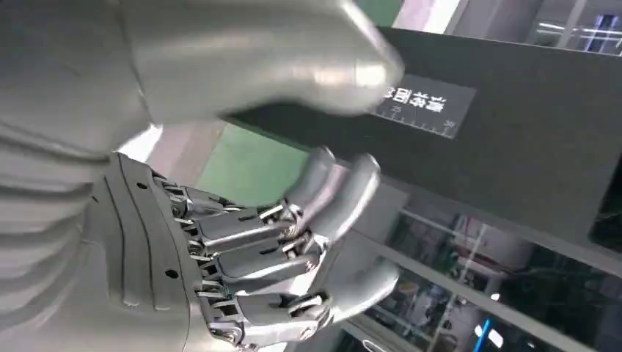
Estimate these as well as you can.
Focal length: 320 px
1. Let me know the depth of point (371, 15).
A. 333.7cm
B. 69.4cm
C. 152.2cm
B
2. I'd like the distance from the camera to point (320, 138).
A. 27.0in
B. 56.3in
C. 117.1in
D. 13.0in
D
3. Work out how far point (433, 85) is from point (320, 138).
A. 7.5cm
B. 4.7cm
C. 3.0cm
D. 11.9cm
D
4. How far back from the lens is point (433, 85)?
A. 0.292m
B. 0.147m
A
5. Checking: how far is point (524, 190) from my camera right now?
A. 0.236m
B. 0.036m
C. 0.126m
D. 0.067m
A
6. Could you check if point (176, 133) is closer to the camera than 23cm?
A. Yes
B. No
B
